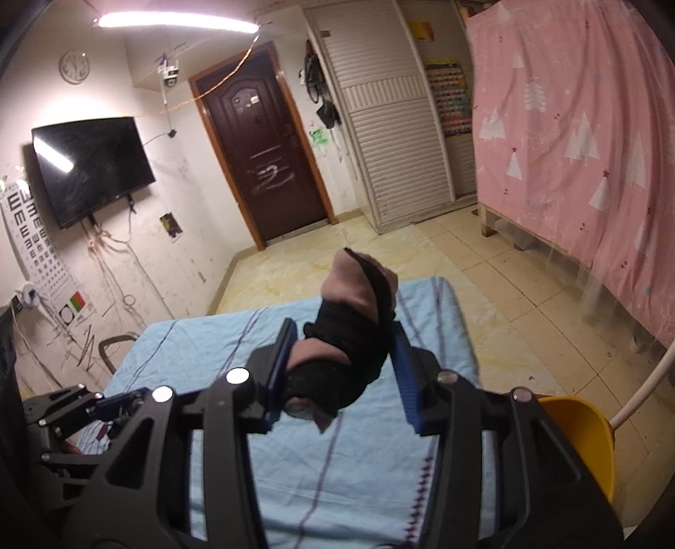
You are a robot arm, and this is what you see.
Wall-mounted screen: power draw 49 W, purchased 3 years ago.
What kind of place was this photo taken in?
It was taken inside a room with a tiled floor and pale walls.
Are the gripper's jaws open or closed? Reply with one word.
Open
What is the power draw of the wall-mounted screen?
The wall-mounted screen's power draw is 49 W.
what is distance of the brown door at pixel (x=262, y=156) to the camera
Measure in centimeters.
235
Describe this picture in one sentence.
A black gripper holds a bundled pink and black item above a table covered with a light blue cloth, with a brown door, a wall-mounted screen and a pink curtain in the background.
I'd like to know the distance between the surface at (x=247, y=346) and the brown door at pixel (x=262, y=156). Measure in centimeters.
245
